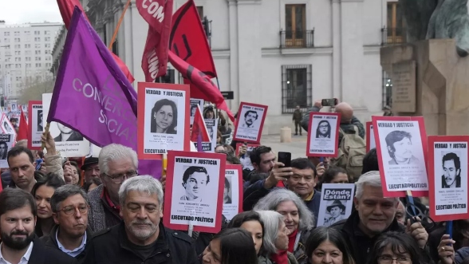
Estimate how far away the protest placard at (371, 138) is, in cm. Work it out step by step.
Opposite edges: (369, 121), (369, 150)
Actual size ≈ 30.9 cm
Size in pixels = 150 − 121 = 29 px
Focal length ≈ 650 px
Depth = focal length × actual size / size in pixels = 650 × 30.9 / 29 = 692.6 cm
